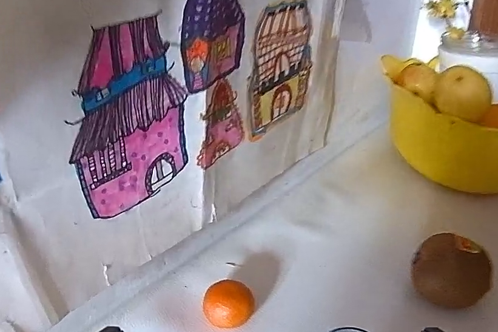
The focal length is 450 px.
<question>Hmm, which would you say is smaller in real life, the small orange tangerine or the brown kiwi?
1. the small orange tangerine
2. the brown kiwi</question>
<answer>1. the small orange tangerine</answer>
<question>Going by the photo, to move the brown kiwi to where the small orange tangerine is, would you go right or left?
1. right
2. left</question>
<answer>2. left</answer>
